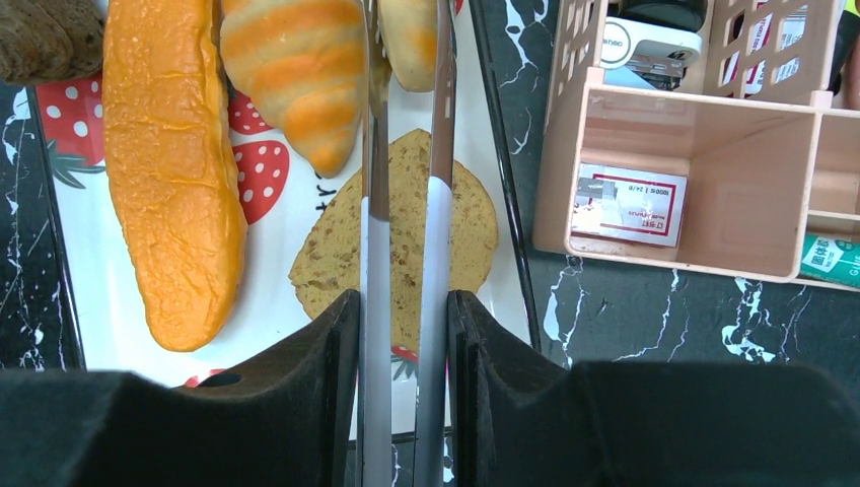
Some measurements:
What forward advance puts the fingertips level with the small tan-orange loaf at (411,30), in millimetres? Roughly 125mm.
